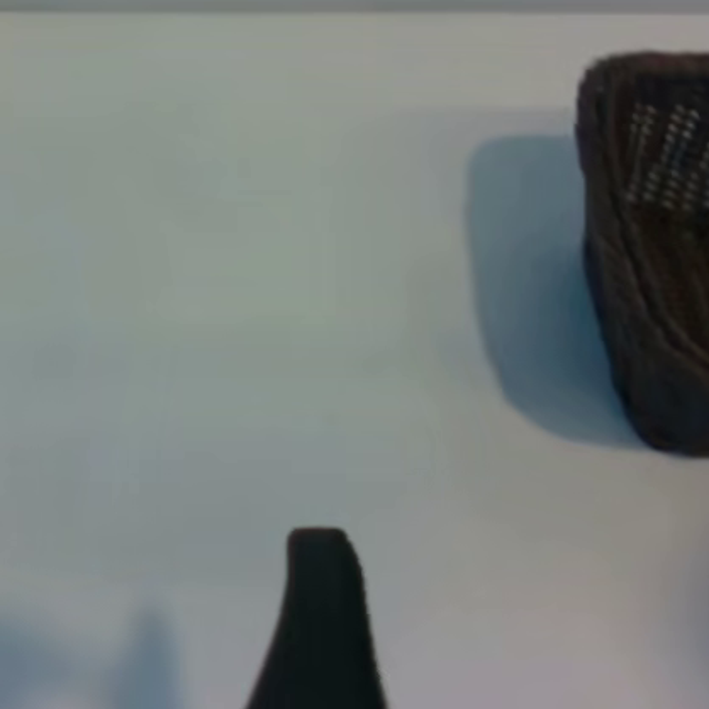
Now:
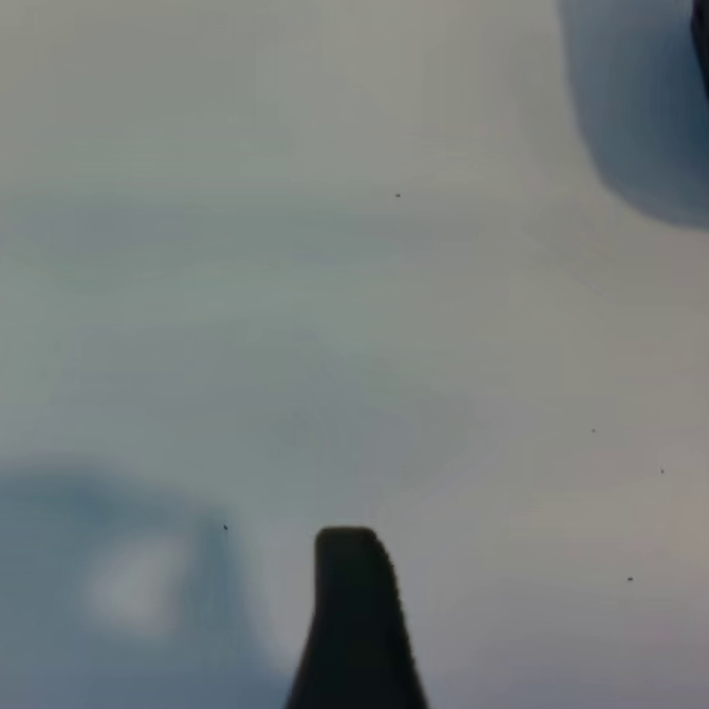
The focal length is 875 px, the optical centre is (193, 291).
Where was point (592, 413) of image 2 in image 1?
[513, 607]
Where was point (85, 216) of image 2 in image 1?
[62, 426]
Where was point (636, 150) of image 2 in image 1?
[543, 359]
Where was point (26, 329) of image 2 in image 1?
[7, 535]
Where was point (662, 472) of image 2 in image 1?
[576, 663]
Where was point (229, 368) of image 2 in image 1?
[190, 570]
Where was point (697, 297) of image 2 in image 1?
[601, 496]
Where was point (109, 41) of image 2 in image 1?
[84, 264]
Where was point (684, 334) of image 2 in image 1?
[590, 532]
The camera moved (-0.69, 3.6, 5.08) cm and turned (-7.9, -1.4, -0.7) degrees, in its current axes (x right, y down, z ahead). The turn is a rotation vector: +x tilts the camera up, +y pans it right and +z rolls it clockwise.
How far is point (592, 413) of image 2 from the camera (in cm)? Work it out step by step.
In image 1: (513, 607)
Lens distortion: small
With the camera's turn undone = (513, 607) rotated by (7.9, 1.4, 0.7) degrees = (521, 482)
Shift in x = 521 − 592 = -71 px
Pixels from centre = 521 − 193 = 328 px
Depth = (focal length × move right − pixels from centre × move ahead) / shift = (875 × (-0.69) − 328 × 5.08) / (-71) = (-603.75 − 1666.24) / (-71) = -2269.99 / (-71) = 32.0 cm
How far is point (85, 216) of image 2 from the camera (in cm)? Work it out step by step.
In image 1: (62, 426)
Lens distortion: small
With the camera's turn undone = (62, 426) rotated by (7.9, 1.4, 0.7) degrees = (84, 303)
Shift in y = 303 − 216 = 87 px
Pixels from centre = 303 − 291 = 12 px
Depth = (focal length × move down − pixels from centre × move ahead) / shift = (875 × 3.6 − 12 × 5.08) / 87 = (3150 − 60.96) / 87 = 3089.04 / 87 = 35.5 cm
